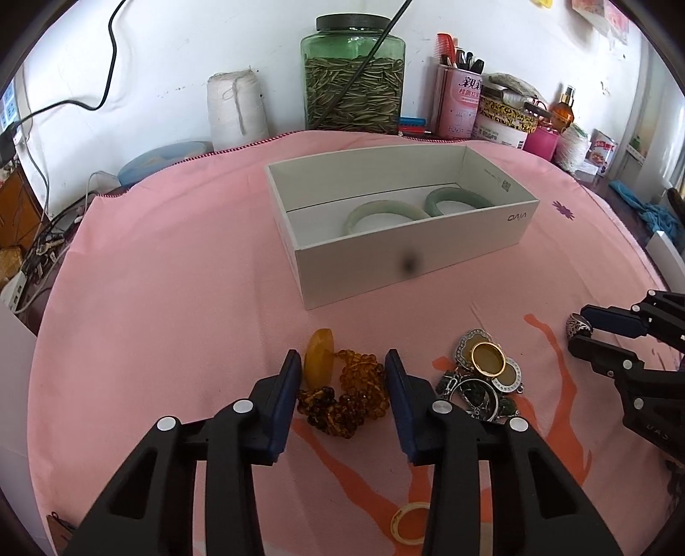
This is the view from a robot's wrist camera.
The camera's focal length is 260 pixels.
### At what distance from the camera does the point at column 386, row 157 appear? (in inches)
7.5

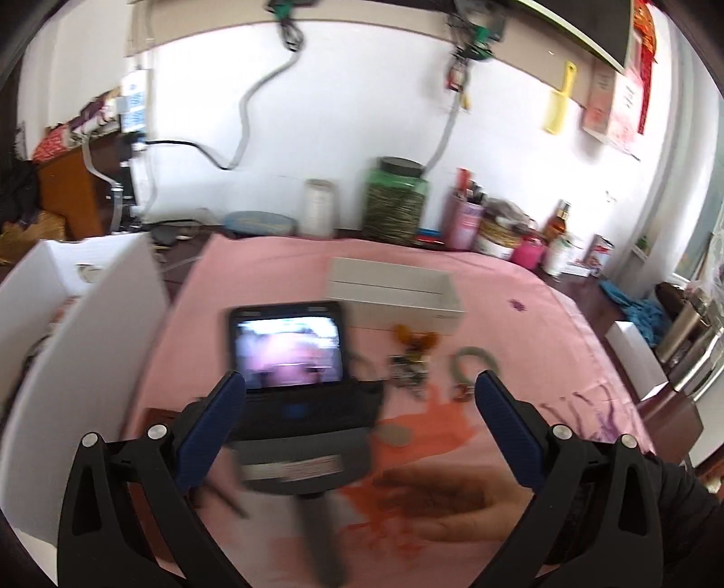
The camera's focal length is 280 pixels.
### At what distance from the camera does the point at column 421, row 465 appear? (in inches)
9.2

